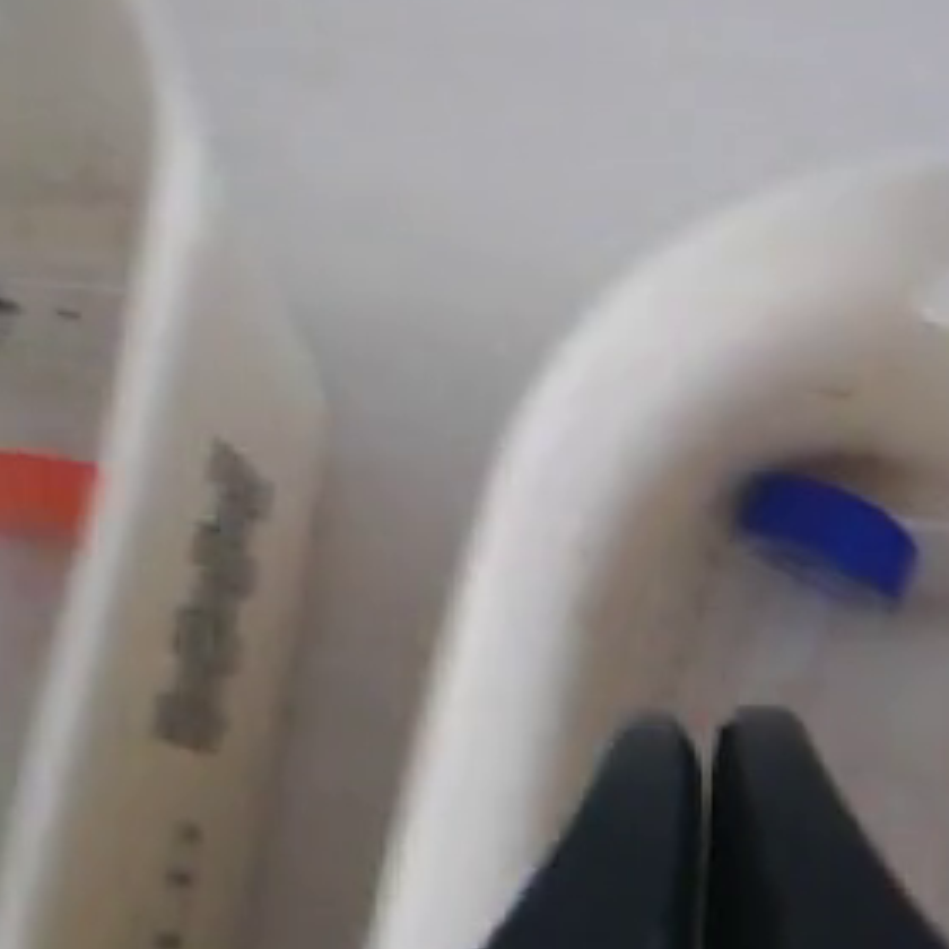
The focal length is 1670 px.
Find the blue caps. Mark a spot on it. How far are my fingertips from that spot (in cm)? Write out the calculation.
Where the fingertips would meet: at (708, 835), depth ~ 12.0 cm
Blue caps: at (821, 533), depth ~ 30.0 cm
Forward = object depth - fingertip depth = 30.0 - 12.0 = 18.0 cm
Right of the fingertips ~ 2.0 cm
Down from the fingertips ~ -0.6 cm
Straight-line distance = sqrt(forward**2 + right**2 + down**2) = sqrt(18.0**2 + 2.0**2 + (-0.6)**2) = 18.1 cm
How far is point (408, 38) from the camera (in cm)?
35.9
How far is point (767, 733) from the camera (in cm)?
11.2
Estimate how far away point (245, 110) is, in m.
0.35
